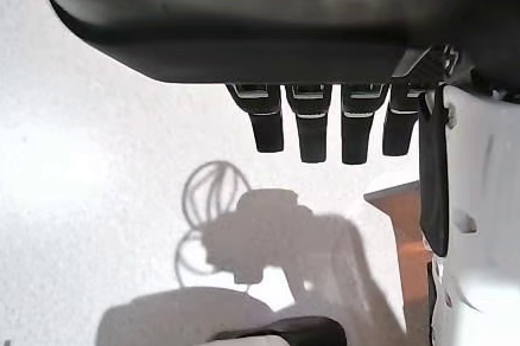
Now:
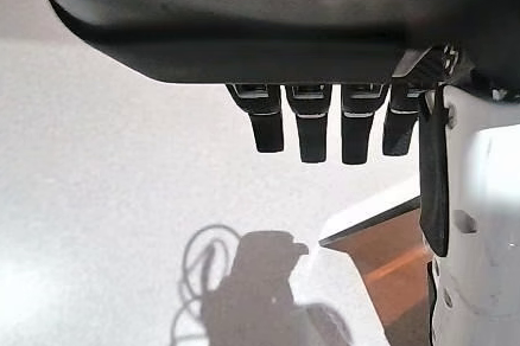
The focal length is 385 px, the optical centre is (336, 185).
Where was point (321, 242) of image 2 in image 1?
[366, 196]
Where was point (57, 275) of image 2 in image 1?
[103, 141]
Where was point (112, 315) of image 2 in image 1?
[143, 197]
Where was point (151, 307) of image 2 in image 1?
[182, 202]
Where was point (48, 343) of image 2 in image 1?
[77, 202]
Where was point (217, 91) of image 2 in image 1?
hidden
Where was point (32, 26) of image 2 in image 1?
out of view
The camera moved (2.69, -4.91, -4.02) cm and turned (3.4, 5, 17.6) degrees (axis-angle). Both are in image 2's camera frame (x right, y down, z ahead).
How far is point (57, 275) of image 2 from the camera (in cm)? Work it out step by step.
In image 1: (103, 141)
Lens distortion: small
Corrected for the turn = (103, 141) rotated by (-3.4, -5, -17.6) degrees = (56, 244)
Disparity in y = 244 - 275 = -31 px
Pixels from centre = 244 - 185 = 59 px
Depth = (focal length · move down - pixels from centre · move ahead) / disparity = (385 · (-4.91) - 59 · (-4.02)) / (-31) = (-1890.35 - (-237.18)) / (-31) = -1653.17 / (-31) = 53.3 cm
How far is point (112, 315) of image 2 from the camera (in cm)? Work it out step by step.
In image 1: (143, 197)
Lens distortion: small
Corrected for the turn = (143, 197) rotated by (-3.4, -5, -17.6) degrees = (115, 287)
Disparity in y = 287 - 315 = -28 px
Pixels from centre = 287 - 185 = 102 px
Depth = (focal length · move down - pixels from centre · move ahead) / disparity = (385 · (-4.91) - 102 · (-4.02)) / (-28) = (-1890.35 - (-410.04)) / (-28) = -1480.31 / (-28) = 52.9 cm
